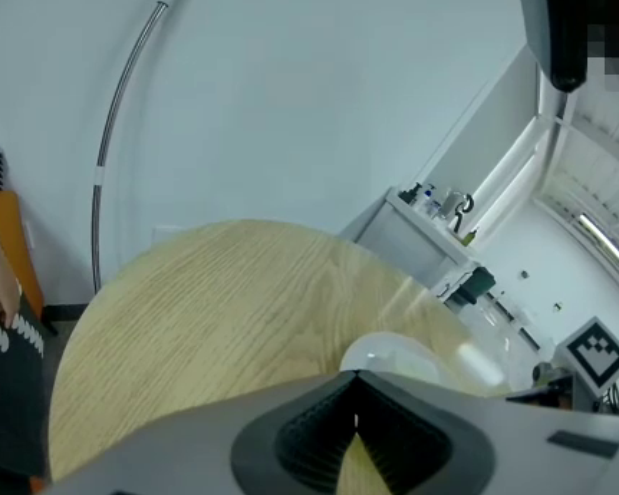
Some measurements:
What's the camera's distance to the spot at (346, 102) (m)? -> I'd say 0.662 m.
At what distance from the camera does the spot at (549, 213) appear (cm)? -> I'd estimate 252.1 cm.
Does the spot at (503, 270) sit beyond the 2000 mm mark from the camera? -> Yes
